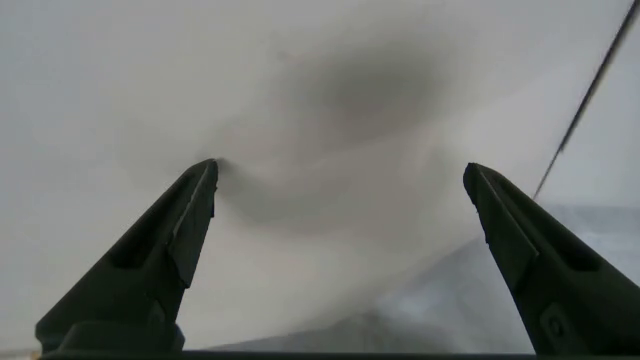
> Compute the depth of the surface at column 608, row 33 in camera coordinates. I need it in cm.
It's roughly 20.1 cm from the lens.
